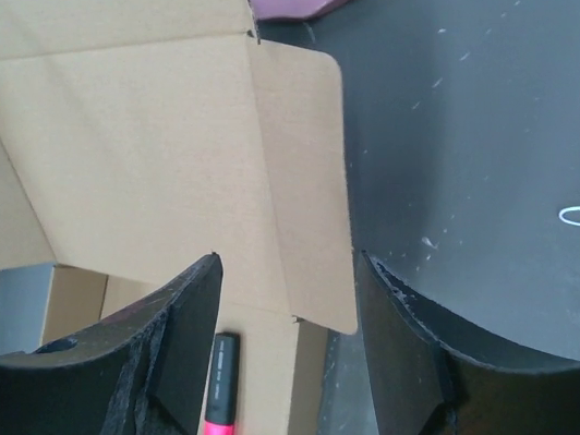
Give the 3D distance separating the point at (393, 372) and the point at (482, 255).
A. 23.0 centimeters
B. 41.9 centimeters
A.
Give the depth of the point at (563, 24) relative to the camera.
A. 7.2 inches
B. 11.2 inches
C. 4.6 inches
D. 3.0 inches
B.
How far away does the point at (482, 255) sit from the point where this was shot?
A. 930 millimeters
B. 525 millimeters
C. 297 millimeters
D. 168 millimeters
C.
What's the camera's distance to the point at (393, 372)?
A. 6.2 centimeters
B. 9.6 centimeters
B.
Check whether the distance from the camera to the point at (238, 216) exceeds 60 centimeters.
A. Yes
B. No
B.
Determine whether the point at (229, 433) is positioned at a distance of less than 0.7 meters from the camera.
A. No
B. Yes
B.
